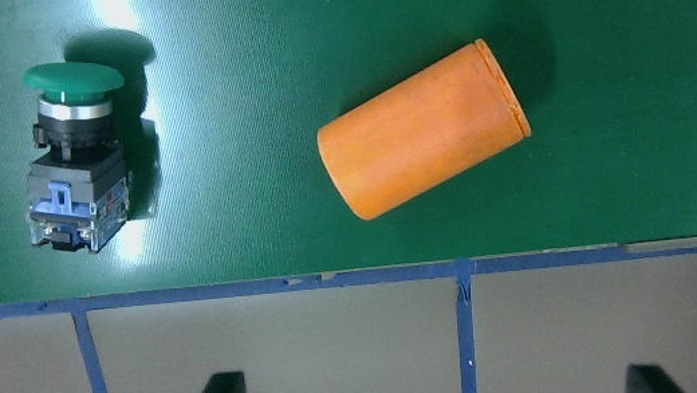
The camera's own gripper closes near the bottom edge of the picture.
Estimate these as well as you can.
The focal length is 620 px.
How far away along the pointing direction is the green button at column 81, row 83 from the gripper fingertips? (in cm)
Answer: 11 cm
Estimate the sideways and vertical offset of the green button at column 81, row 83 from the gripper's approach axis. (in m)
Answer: left 0.14 m / up 0.08 m
